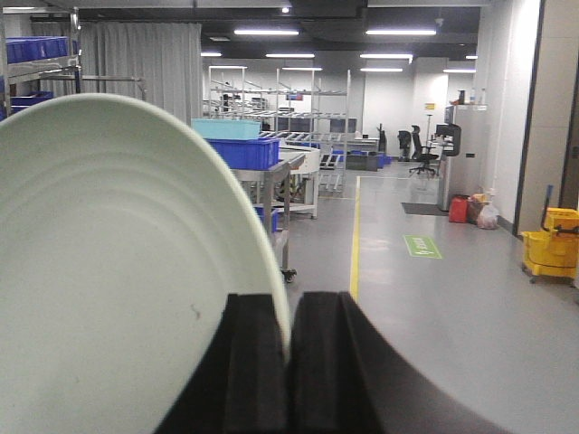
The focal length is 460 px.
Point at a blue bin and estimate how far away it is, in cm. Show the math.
Location: (258, 154)
Edge pixels: (243, 140), (243, 168)
Span in pixels = 168 - 140 = 28 px
Actual span ≈ 13.3 cm
Depth = focal length · actual span / span in pixels = 460 · 13.3 / 28 = 218.5 cm
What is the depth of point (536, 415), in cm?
165.4
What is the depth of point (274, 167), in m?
2.180
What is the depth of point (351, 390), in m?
0.083
